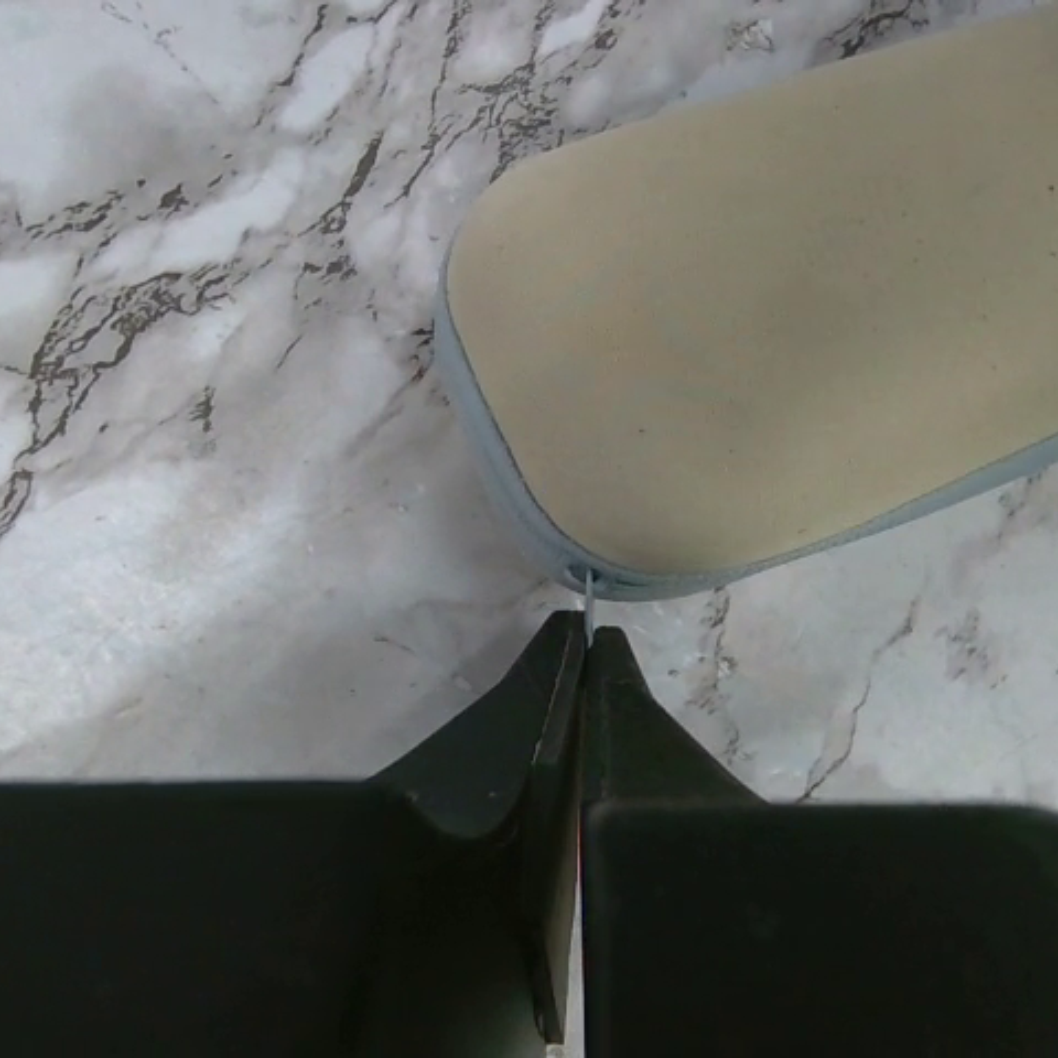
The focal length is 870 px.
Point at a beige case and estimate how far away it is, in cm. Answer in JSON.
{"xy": [752, 329], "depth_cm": 11.4}
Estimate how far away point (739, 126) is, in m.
0.12
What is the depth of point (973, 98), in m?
0.12
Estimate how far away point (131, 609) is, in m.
0.15
